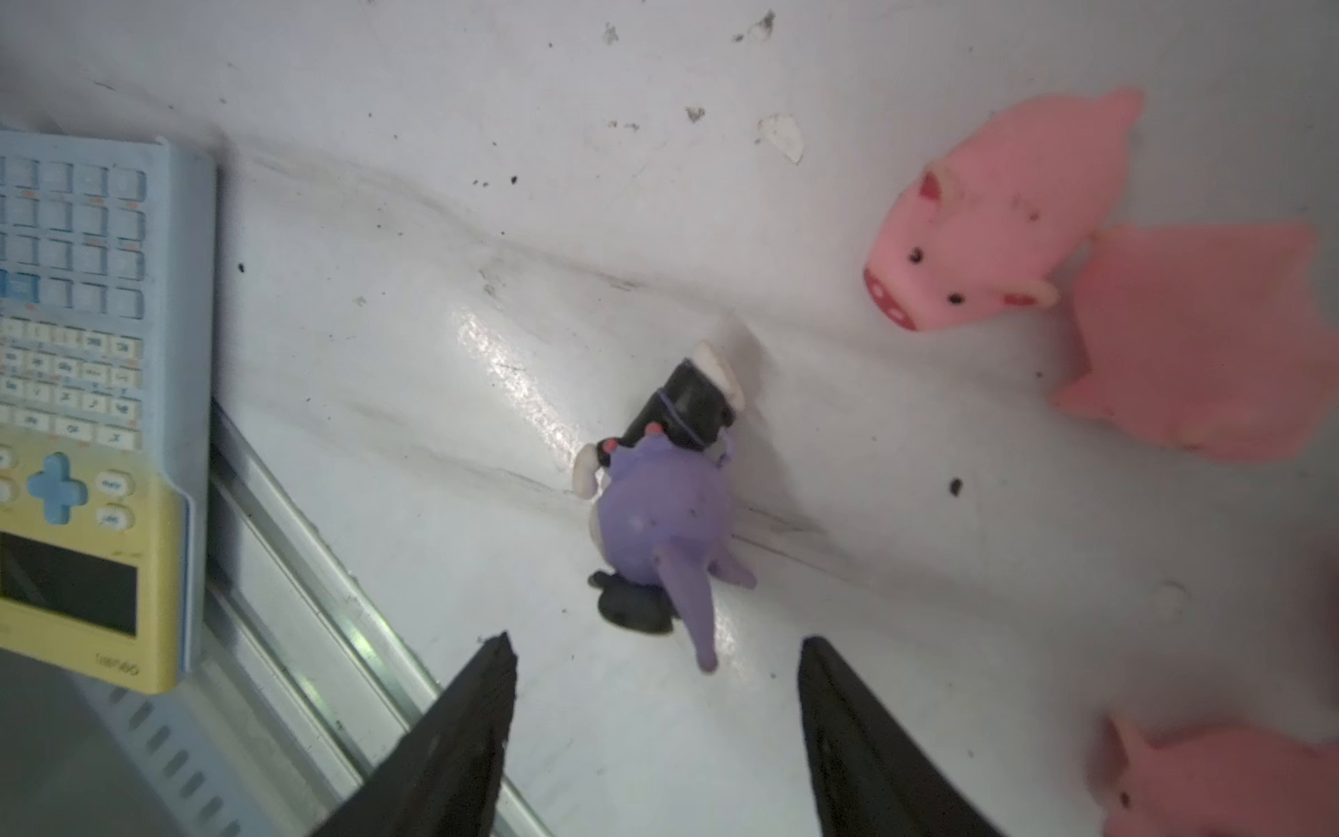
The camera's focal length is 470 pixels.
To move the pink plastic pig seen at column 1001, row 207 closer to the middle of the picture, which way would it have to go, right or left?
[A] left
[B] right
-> [A]
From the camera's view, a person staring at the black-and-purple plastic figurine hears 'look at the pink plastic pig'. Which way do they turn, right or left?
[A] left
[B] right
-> [B]
